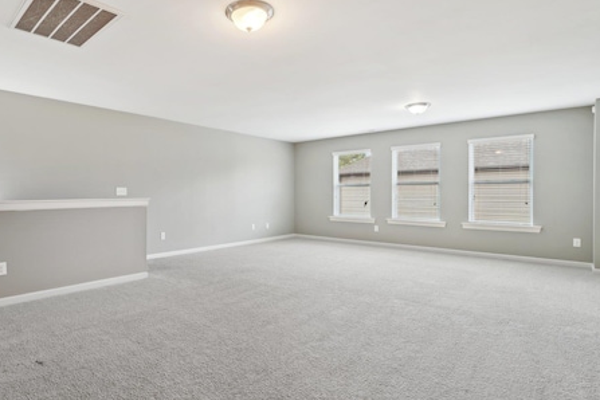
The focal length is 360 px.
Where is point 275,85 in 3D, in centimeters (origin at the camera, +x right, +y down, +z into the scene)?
(-33, -141, 437)

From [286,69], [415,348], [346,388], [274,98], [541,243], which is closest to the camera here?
[346,388]

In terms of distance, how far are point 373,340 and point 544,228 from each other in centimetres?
478

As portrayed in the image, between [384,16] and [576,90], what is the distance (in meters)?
3.66

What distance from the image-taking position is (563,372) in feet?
8.23

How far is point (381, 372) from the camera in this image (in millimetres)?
2337

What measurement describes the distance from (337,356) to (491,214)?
208 inches

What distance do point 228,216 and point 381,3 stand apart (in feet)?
18.2

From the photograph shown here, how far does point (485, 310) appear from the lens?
3709 millimetres

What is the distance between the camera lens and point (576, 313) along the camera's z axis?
3771 millimetres

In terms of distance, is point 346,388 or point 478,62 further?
point 478,62

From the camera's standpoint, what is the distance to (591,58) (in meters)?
3.89

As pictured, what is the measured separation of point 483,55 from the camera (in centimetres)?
368

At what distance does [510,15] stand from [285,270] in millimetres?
3783

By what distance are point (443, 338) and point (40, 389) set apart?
2785 millimetres

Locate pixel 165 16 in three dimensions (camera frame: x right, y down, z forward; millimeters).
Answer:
(-1029, -1390, 2585)

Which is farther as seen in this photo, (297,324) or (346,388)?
(297,324)

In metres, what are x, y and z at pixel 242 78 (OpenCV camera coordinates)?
(-0.69, -1.41, 4.07)

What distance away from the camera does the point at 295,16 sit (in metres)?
2.69

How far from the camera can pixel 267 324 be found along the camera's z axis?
307 centimetres

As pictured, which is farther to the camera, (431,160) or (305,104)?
(431,160)

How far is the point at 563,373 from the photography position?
2.49m

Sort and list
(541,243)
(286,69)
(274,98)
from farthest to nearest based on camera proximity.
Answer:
(541,243) → (274,98) → (286,69)
